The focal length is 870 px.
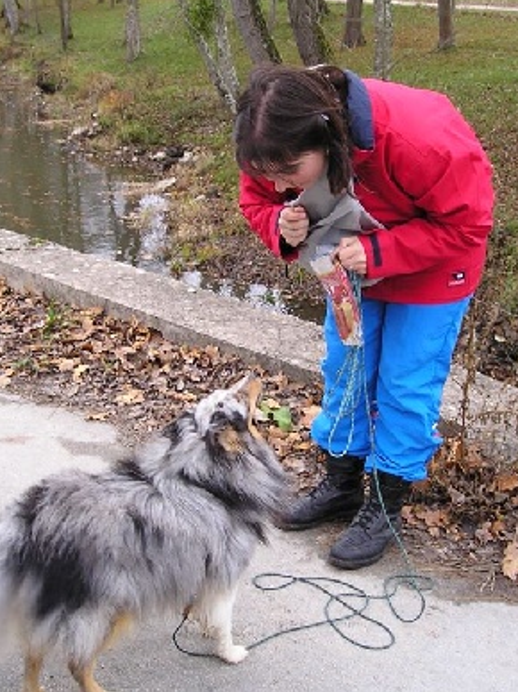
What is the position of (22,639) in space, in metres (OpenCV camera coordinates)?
(-0.77, 0.95, 2.84)

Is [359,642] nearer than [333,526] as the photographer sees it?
Yes

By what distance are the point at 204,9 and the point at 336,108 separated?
15775mm

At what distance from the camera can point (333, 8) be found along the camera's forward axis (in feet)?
94.9

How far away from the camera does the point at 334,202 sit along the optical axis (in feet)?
10.4

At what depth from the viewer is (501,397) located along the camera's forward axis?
15.8 ft

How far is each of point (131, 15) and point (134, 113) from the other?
7640mm

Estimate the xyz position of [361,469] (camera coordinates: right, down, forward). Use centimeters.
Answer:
(48, 58, 415)

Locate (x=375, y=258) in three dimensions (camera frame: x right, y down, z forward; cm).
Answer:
(43, -33, 326)

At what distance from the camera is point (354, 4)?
2011 centimetres

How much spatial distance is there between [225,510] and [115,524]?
0.43m

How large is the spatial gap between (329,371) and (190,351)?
1927 mm

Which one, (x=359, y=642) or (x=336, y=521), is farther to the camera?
(x=336, y=521)

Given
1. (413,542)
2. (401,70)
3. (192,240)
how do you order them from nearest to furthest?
1. (413,542)
2. (192,240)
3. (401,70)

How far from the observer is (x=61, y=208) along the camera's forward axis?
13.6 meters

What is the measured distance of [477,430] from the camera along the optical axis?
4514 mm

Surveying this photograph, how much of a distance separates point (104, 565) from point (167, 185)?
12.3 meters

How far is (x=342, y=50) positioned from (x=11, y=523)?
1908 cm

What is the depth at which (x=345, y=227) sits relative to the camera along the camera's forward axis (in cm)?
325

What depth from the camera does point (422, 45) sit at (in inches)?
840

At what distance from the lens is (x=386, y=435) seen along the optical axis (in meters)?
3.77

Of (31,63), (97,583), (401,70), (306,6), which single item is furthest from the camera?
(31,63)

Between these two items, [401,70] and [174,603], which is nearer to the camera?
[174,603]
